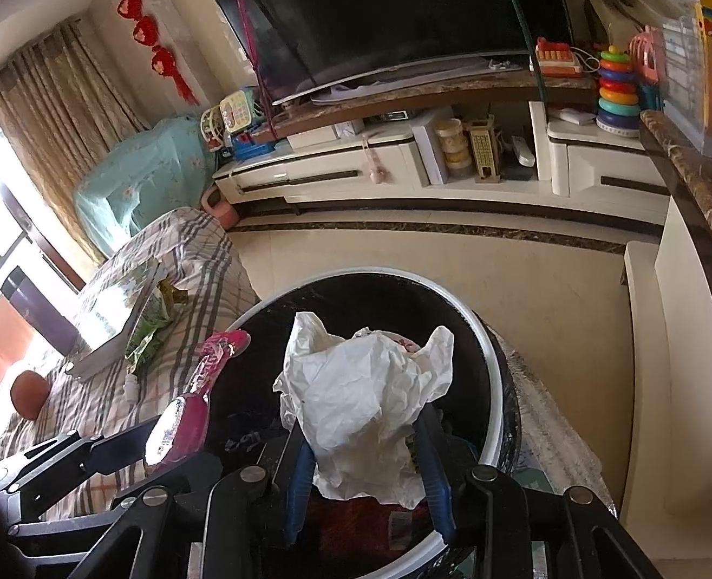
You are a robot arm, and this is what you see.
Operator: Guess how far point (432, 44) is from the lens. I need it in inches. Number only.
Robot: 31.3
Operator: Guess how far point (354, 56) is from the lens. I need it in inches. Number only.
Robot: 37.1
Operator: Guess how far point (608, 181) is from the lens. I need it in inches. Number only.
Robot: 24.4
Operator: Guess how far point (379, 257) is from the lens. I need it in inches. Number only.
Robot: 39.0
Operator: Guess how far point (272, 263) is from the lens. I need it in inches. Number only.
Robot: 48.3
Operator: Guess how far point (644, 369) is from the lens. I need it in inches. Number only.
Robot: 15.2
